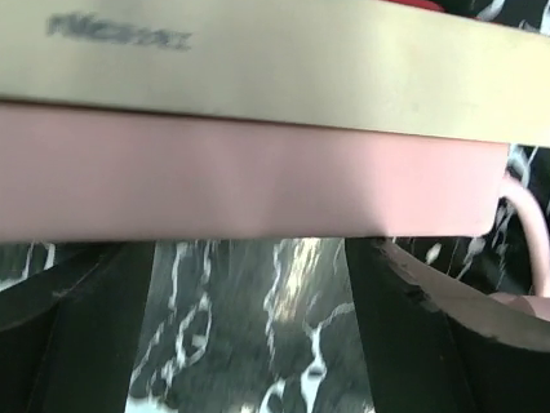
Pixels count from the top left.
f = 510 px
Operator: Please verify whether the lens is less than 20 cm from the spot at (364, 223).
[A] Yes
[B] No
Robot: [A] Yes
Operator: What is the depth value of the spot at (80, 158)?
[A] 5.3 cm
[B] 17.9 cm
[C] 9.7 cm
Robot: [C] 9.7 cm
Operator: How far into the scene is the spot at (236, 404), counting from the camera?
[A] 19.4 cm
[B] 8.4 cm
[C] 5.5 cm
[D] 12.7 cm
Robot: [A] 19.4 cm
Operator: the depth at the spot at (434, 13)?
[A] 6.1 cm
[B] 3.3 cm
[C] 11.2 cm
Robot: [C] 11.2 cm
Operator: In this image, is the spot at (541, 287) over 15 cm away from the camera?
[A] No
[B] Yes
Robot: [B] Yes
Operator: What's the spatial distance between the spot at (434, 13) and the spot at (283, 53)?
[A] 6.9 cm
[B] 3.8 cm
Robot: [B] 3.8 cm
